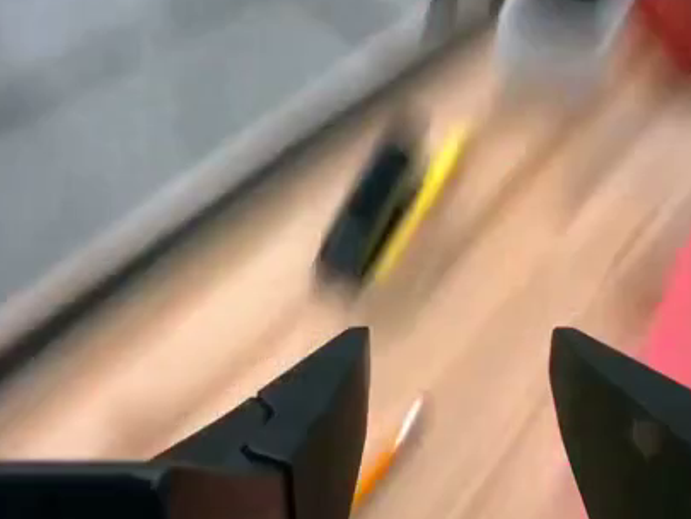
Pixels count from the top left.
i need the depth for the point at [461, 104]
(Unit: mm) roughly 468mm
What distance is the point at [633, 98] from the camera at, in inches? roughly 18in
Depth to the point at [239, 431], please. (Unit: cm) roughly 7cm
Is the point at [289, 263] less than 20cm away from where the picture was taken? no
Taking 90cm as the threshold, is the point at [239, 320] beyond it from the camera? no
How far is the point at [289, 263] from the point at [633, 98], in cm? roughly 34cm
